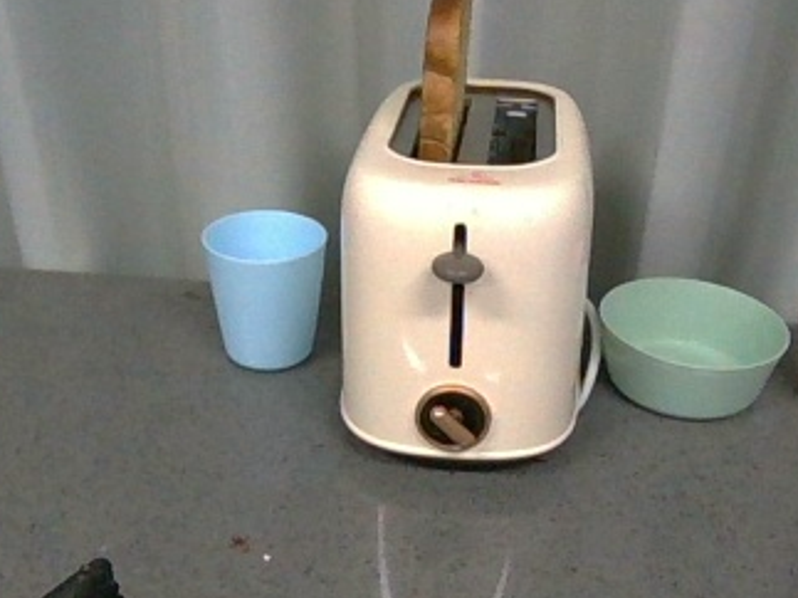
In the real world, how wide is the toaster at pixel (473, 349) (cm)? From the image, the width of the toaster at pixel (473, 349) is estimated at 12.4 centimeters.
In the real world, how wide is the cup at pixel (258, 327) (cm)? From the image, the width of the cup at pixel (258, 327) is estimated at 6.5 centimeters.
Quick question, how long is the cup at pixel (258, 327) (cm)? Tip to tip, the cup at pixel (258, 327) measures about 10.8 centimeters.
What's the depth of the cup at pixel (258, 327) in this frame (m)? In camera coordinates, the cup at pixel (258, 327) has a depth of 0.620 meters.
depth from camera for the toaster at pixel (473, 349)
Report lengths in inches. The depth of the toaster at pixel (473, 349) is 19.6 inches.
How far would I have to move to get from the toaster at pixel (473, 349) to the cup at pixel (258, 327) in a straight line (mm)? Going straight from the toaster at pixel (473, 349) to the cup at pixel (258, 327) covers 178 millimeters.
